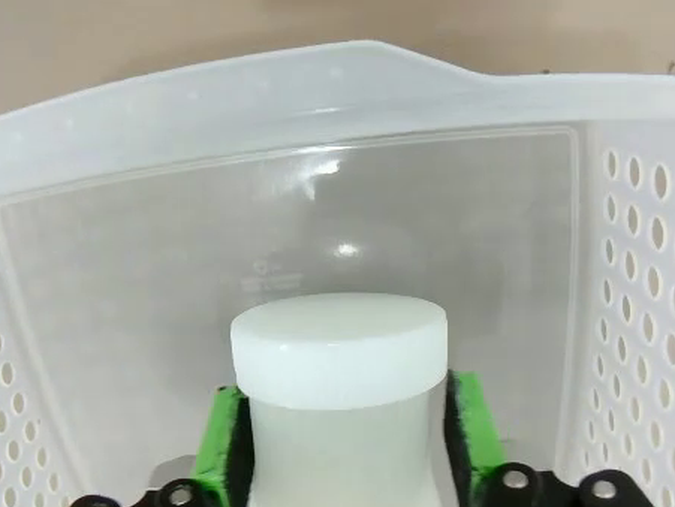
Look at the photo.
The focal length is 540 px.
true distance the spot at (69,397) to the spot at (475,338):
142 mm
the spot at (29,5) depth estimate:
133 mm
distant one of the spot at (573,314), the spot at (639,371):
the spot at (573,314)
the spot at (475,338) depth value:
161 mm
sensor-to-spot at (17,438) distance:
159 mm
depth at the spot at (316,320):
130 mm
